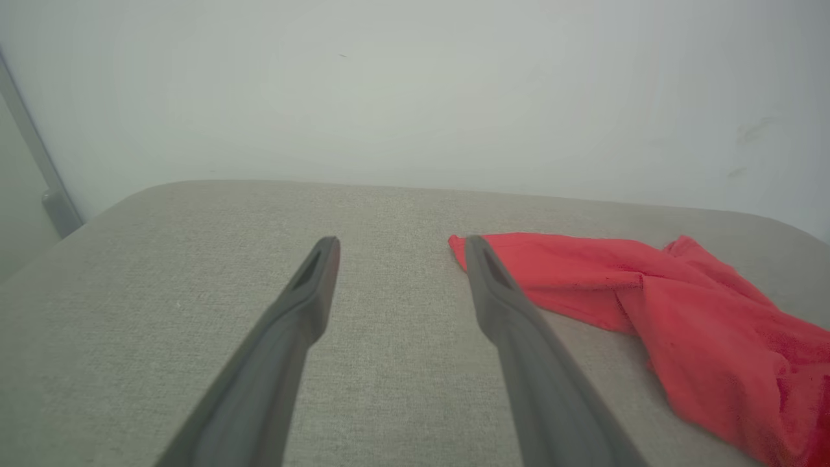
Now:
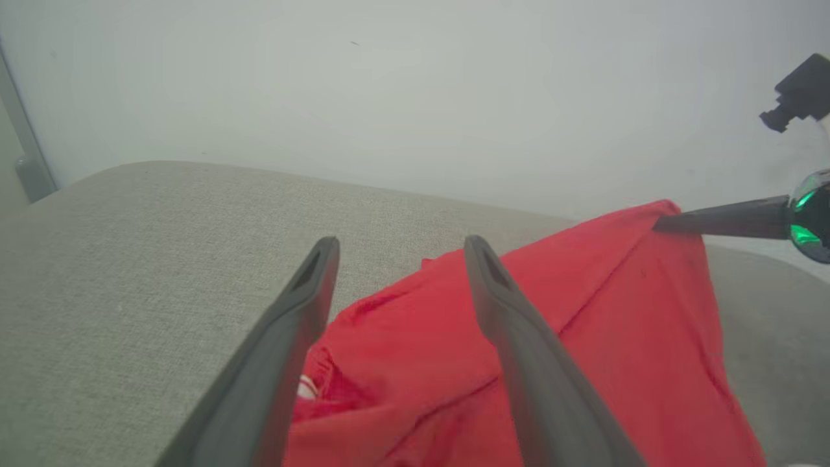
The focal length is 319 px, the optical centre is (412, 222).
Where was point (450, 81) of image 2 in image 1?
[436, 81]
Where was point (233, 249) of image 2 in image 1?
[262, 250]
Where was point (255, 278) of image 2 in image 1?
[285, 271]
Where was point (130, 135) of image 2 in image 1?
[145, 161]
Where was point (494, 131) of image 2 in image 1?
[481, 123]
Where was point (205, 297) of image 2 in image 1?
[247, 289]
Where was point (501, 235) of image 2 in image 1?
[494, 216]
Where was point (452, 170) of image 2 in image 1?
[447, 164]
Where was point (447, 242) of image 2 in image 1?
[446, 227]
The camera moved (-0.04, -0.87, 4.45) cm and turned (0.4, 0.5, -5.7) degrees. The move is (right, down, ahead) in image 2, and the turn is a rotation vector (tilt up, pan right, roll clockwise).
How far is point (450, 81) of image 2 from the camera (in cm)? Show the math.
Same point in image 1: (436, 81)
Lens distortion: small
Without the rotation = (436, 81) rotated by (-0.4, -0.5, 5.7) degrees = (447, 87)
Disparity in y = 87 - 81 = 6 px, too small to triangulate
Depth ≈ 52.3 cm
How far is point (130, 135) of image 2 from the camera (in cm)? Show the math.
Same point in image 1: (145, 161)
Lens distortion: too large to triangulate
Depth ≈ 57.7 cm
